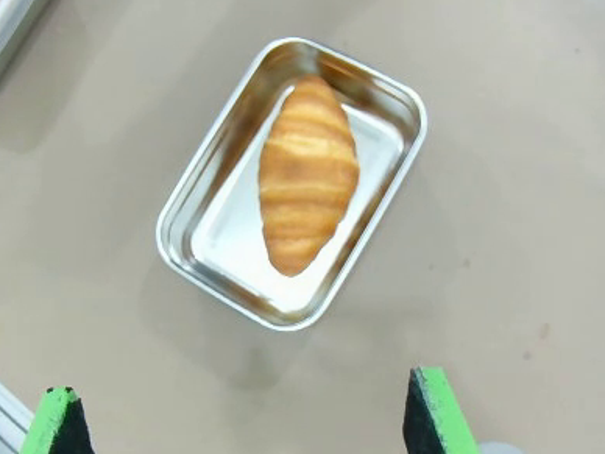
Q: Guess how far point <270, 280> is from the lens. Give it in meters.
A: Roughly 0.415 meters
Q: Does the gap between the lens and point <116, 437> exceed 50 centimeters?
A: No
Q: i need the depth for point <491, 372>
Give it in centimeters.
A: Roughly 39.6 centimeters
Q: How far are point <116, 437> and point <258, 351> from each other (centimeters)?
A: Roughly 13.5 centimeters
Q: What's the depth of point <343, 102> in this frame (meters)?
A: Roughly 0.429 meters
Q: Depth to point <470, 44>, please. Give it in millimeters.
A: Roughly 436 millimeters
